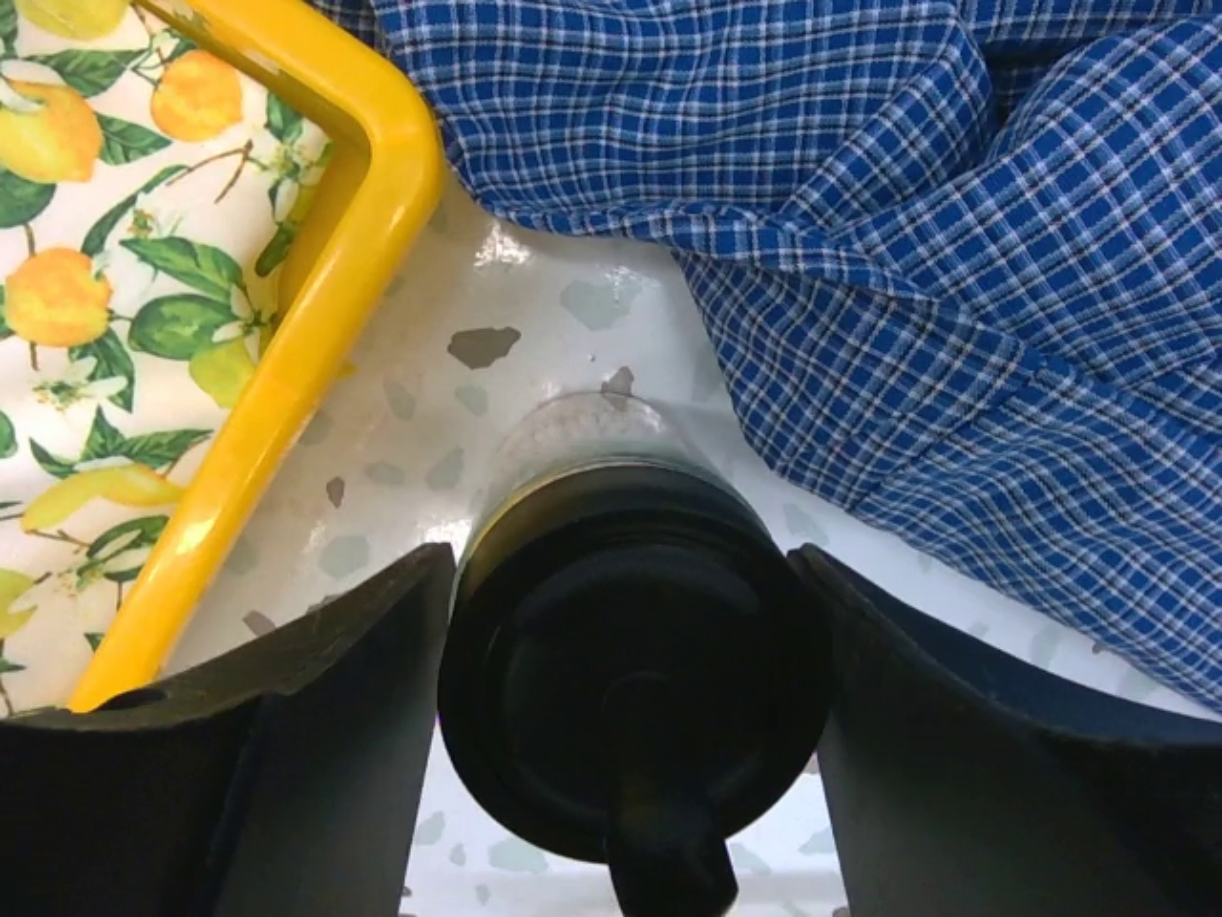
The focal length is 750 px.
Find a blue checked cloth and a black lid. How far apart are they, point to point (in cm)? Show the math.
Blue checked cloth: at (936, 214), depth: about 13.2 cm
Black lid: at (634, 648), depth: about 10.8 cm
Gap across the image: about 8.9 cm
Depth gap = 13.2 - 10.8 = 2.4 cm
Straight-line distance = sqrt(gap across the image^2 + depth gap^2) = sqrt(8.9^2 + 2.4^2) = 9.2 cm
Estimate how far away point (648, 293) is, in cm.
20.7
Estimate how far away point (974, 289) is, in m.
0.133
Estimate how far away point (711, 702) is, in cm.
11.2
